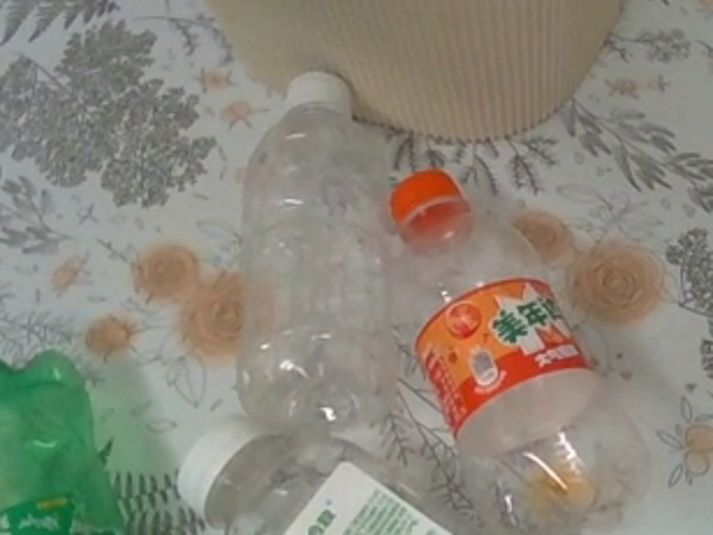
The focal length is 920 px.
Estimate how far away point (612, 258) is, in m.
0.403
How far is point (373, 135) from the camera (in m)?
0.457
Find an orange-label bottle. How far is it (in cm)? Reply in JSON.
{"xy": [501, 334], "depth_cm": 32.4}
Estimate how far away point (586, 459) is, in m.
0.311
